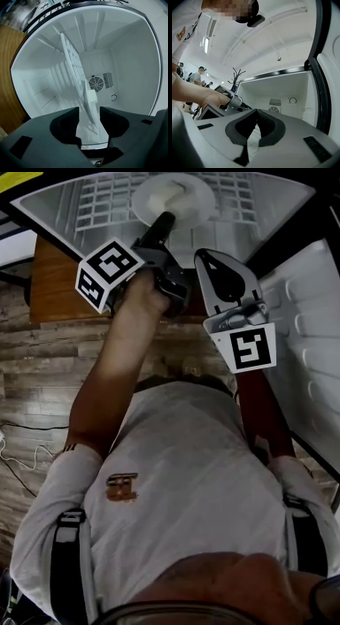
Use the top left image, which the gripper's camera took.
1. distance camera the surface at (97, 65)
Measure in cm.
26 cm
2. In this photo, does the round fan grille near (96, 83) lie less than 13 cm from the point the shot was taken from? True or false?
False
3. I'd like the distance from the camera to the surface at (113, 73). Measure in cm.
25 cm
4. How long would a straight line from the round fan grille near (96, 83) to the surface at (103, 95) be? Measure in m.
0.09 m
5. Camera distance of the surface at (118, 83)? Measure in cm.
26 cm
